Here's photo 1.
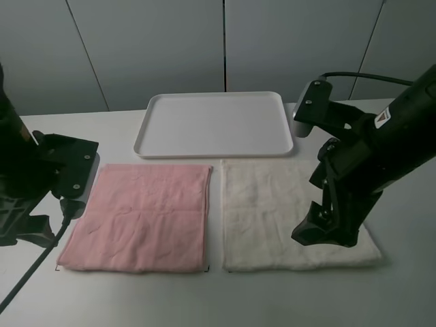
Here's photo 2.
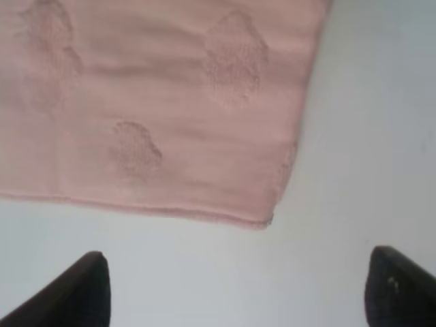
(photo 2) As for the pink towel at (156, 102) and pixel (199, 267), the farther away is pixel (199, 267).
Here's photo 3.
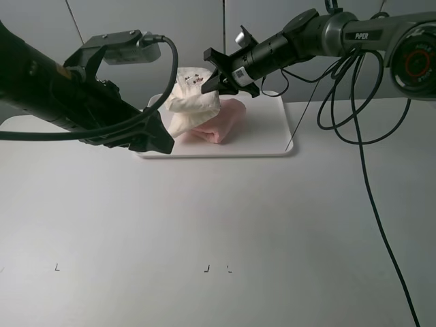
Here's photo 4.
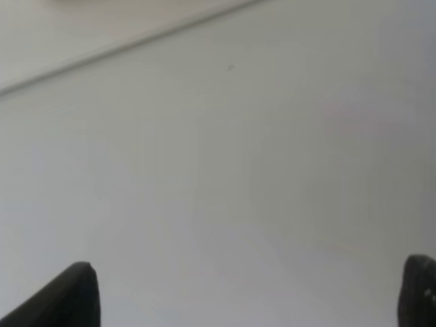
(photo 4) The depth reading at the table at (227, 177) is 303 mm.
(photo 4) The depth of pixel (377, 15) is 347 mm.
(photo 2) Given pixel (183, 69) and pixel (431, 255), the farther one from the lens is pixel (431, 255).
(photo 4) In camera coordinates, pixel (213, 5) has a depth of 324 mm.
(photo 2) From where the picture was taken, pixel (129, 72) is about 196 mm away.
